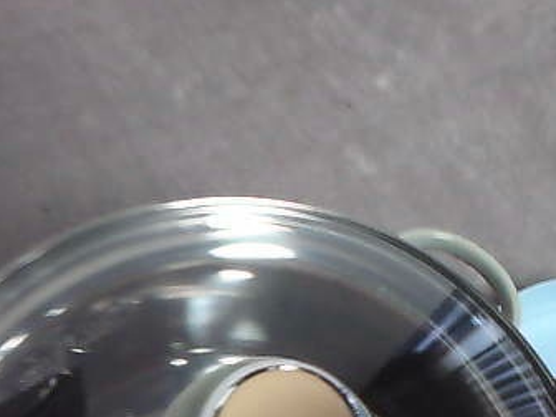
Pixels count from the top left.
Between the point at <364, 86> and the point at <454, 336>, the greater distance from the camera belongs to the point at <364, 86>.
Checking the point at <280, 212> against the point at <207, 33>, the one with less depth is the point at <280, 212>.
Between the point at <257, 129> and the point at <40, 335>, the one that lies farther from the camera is the point at <257, 129>.
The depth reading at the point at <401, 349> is 31.5 centimetres.
